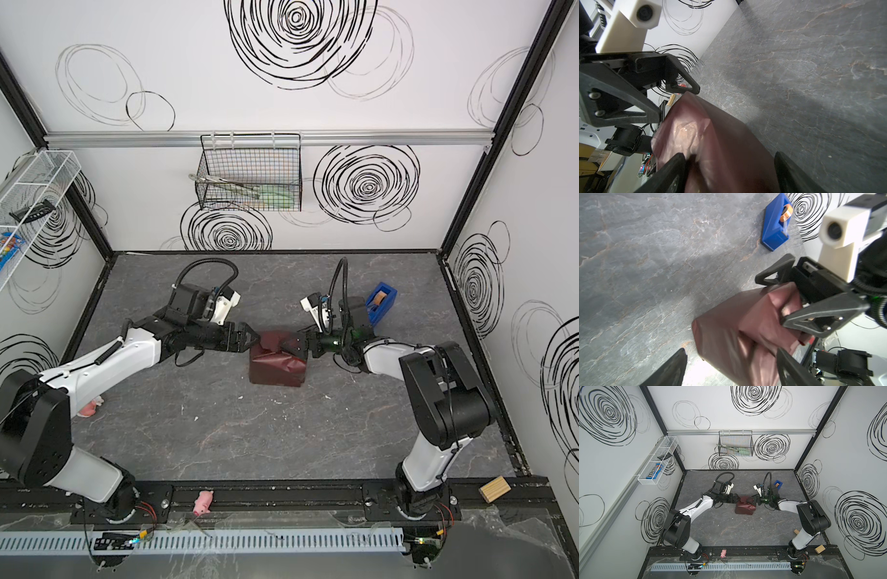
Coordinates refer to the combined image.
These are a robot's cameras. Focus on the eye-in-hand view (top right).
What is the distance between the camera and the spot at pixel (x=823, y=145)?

Around 138 mm

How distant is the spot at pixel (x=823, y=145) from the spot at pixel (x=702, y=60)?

Around 558 mm

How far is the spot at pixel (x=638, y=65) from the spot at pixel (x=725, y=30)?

Around 497 mm

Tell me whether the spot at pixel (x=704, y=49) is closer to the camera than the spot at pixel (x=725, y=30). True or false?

False

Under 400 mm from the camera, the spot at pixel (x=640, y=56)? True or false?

True

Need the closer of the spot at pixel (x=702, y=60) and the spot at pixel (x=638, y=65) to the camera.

The spot at pixel (x=638, y=65)

